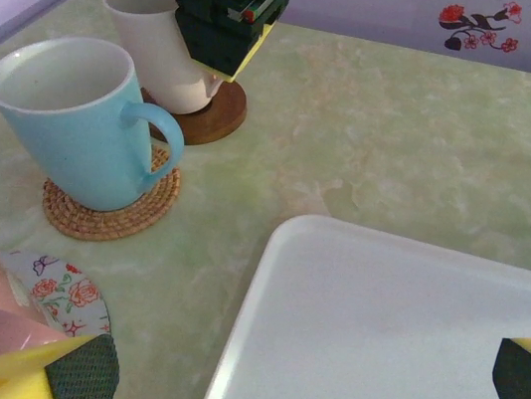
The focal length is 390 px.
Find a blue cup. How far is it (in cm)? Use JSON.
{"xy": [71, 130], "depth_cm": 22.6}
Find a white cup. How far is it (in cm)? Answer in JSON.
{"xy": [158, 41], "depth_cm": 29.9}
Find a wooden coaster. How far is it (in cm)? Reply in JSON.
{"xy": [225, 118], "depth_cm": 37.8}
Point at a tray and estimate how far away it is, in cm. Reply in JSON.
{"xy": [399, 329], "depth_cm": 26.3}
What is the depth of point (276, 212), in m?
0.322
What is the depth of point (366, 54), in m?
0.488
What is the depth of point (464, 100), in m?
0.441
